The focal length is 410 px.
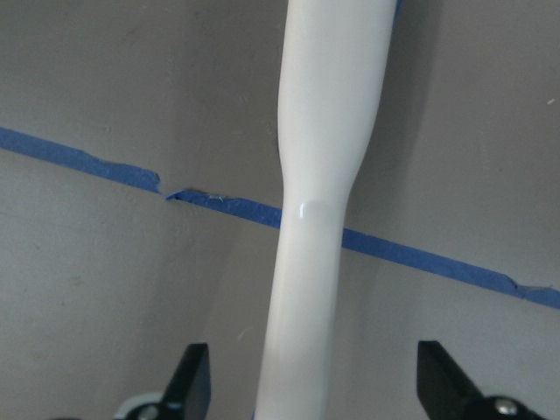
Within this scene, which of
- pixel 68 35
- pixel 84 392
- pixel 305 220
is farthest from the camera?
pixel 84 392

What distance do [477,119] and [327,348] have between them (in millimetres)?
133

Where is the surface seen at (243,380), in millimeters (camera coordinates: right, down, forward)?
(-20, 88, 212)

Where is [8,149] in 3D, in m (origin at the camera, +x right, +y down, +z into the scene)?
(-0.131, -0.030, 0.194)

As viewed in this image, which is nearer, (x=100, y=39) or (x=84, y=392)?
(x=100, y=39)

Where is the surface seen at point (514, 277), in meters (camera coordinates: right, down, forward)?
(0.121, 0.034, 0.210)

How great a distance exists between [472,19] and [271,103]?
0.341ft

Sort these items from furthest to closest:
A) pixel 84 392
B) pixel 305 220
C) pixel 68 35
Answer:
pixel 84 392
pixel 68 35
pixel 305 220

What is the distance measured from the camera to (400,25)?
19.3 cm

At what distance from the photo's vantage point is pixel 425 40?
194 mm

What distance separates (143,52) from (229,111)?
49mm

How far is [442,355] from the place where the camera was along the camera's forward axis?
5.04 inches

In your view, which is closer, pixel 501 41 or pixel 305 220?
pixel 305 220

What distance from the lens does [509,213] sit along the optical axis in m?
0.206

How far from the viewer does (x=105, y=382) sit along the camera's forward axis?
0.210 m

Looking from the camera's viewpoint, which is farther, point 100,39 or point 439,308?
point 439,308

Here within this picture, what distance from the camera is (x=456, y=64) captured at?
7.72 inches

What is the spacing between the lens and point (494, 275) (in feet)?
0.687

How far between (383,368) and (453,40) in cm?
16.9

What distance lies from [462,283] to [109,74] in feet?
0.665

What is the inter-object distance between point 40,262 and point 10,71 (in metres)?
0.092

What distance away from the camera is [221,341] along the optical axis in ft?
0.686

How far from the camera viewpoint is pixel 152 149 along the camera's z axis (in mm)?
196
